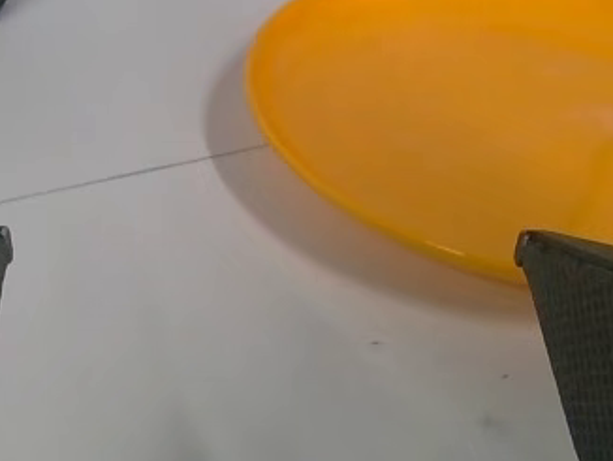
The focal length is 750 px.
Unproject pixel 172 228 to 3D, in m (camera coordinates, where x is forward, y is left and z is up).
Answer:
(0.224, 0.041, 0.001)

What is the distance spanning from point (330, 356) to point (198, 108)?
0.121 m

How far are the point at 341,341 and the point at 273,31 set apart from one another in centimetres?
13.7

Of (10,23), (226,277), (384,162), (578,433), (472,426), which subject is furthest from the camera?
(10,23)

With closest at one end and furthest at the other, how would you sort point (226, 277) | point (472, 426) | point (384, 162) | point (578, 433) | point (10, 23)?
point (578, 433)
point (472, 426)
point (226, 277)
point (384, 162)
point (10, 23)

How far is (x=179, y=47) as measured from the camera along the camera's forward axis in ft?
1.006

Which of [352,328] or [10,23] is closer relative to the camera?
[352,328]

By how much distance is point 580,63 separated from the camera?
0.991 ft

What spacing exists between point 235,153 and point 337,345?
88 mm

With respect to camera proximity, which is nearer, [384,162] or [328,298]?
[328,298]

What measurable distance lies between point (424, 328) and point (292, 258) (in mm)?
42

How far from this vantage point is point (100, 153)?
25.1 cm

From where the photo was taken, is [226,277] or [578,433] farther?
[226,277]

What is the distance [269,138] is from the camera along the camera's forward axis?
0.224m

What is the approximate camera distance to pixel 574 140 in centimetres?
26.5

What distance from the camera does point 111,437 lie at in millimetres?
172

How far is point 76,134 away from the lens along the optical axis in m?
0.258

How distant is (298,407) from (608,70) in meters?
0.195

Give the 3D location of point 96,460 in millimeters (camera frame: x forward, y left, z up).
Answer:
(167, 48, -53)

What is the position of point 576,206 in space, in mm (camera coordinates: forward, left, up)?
(238, -81, 8)

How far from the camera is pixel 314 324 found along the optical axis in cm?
19.9

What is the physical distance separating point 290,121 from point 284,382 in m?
0.104

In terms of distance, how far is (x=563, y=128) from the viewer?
270 mm
